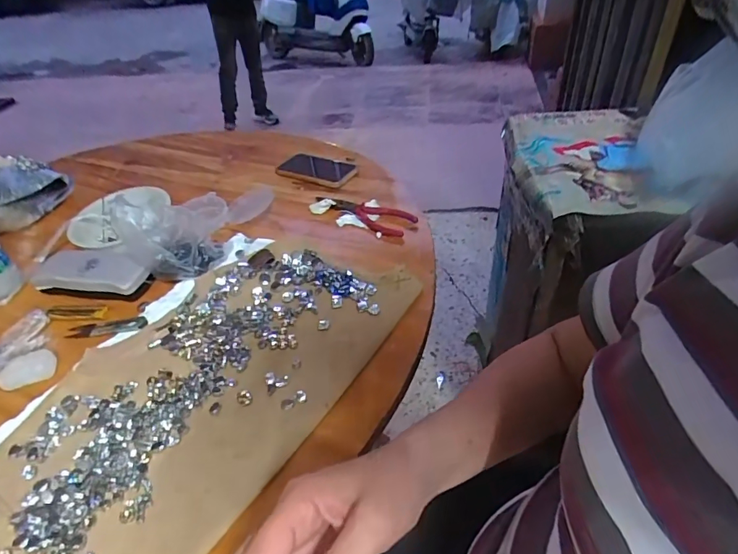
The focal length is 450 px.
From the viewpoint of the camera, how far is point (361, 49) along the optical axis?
2172 mm

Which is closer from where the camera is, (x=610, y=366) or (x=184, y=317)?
(x=610, y=366)

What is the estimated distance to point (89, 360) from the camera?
1.620 ft

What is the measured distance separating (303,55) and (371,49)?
1.156 ft

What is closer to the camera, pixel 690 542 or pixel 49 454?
pixel 690 542

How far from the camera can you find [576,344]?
412 millimetres

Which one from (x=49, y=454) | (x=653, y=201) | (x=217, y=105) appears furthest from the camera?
(x=217, y=105)

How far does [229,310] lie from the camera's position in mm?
535

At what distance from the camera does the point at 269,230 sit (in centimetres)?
65.6

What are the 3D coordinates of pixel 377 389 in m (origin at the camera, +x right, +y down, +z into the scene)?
(0.008, 0.113, 0.455)

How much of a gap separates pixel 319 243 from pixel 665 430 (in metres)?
0.49

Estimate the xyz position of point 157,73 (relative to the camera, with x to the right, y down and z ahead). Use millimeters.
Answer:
(-708, -681, 1512)

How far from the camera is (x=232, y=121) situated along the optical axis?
7.584ft

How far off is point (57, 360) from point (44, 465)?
13.8 cm

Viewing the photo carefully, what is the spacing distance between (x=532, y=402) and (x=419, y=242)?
1.011 ft

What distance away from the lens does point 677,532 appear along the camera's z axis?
18.1cm

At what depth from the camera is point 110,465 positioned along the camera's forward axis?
15.96 inches

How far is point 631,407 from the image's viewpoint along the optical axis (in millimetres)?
224

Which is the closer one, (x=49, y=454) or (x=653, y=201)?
(x=49, y=454)

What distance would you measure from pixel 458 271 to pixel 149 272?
4.087 feet

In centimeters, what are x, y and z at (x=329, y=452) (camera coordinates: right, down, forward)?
(-3.6, 15.9, 41.0)

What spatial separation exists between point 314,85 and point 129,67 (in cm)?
120.8

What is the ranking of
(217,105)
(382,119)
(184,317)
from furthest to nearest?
1. (382,119)
2. (217,105)
3. (184,317)
